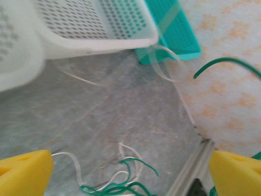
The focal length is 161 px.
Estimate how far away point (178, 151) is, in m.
0.441
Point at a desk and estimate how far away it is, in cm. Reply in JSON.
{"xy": [81, 122], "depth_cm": 27.7}
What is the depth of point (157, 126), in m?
0.414
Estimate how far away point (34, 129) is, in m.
0.226
